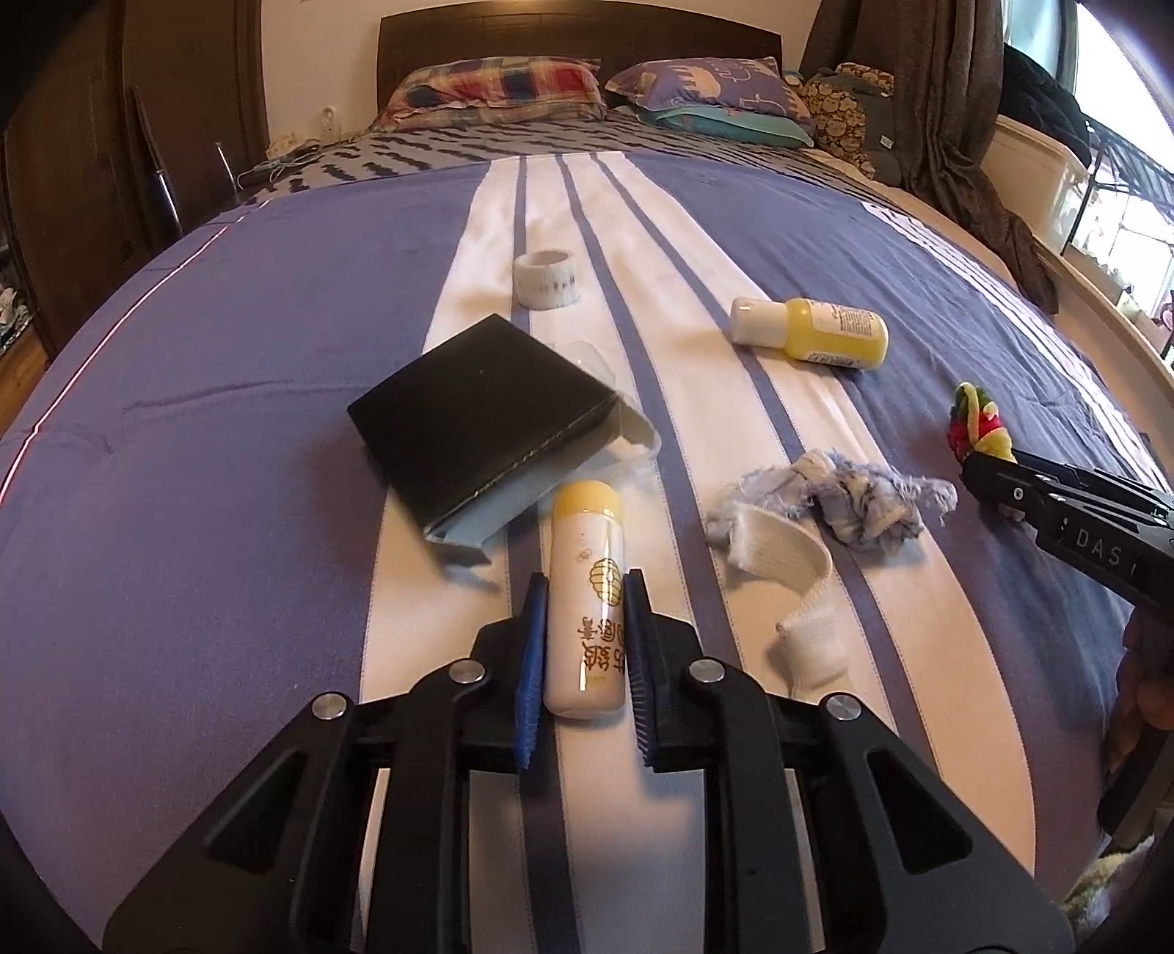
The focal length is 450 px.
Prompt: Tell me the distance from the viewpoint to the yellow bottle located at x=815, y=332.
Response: 0.186 metres.

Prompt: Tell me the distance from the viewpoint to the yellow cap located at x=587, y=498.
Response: 0.127 metres.

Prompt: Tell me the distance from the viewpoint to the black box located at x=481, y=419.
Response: 0.134 metres.

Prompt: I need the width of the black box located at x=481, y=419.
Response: Just about 0.071 metres.

